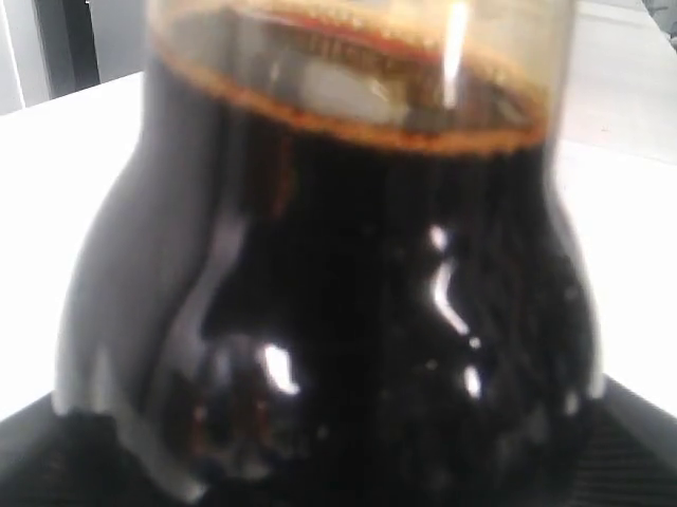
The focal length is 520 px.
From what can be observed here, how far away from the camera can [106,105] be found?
523 mm

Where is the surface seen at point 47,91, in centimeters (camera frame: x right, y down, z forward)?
(-51.6, -24.7, 93.6)

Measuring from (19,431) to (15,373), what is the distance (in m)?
0.204

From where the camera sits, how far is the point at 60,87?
3.157 feet

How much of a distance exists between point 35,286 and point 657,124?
28.18 inches

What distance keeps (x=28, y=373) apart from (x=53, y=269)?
0.265ft

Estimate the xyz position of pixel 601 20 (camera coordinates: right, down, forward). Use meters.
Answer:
(0.704, -0.558, 1.401)

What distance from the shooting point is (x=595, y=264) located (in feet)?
1.216

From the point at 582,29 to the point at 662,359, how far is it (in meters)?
1.183

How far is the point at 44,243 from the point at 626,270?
0.388m

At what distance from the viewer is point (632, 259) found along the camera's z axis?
0.381 m

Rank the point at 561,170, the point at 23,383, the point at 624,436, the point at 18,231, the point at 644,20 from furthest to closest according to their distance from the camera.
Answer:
1. the point at 644,20
2. the point at 561,170
3. the point at 18,231
4. the point at 23,383
5. the point at 624,436

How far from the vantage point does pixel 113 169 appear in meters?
0.416

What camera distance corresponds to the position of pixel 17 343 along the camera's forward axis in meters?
0.262

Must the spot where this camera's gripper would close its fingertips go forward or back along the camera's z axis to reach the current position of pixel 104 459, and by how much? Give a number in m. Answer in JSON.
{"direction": "back", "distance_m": 0.030}

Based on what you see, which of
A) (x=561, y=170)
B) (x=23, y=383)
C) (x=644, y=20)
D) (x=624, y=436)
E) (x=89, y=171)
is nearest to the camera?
(x=624, y=436)

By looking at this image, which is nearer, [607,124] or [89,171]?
[89,171]

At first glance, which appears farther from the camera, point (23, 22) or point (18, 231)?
point (23, 22)

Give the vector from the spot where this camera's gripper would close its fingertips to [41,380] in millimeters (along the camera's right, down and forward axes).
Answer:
(-139, 38, 125)

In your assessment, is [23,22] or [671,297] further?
[23,22]

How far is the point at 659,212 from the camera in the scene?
1.478 feet

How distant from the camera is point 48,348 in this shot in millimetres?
262

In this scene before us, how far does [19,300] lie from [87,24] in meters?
0.817

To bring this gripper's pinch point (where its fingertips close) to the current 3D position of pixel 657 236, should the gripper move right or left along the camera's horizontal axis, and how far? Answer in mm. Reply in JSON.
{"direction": "right", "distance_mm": 250}

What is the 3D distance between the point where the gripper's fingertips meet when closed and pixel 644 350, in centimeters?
25.1

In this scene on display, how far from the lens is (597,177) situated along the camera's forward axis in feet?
1.631

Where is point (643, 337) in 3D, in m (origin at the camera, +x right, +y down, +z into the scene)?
(0.179, 0.063, 0.308)
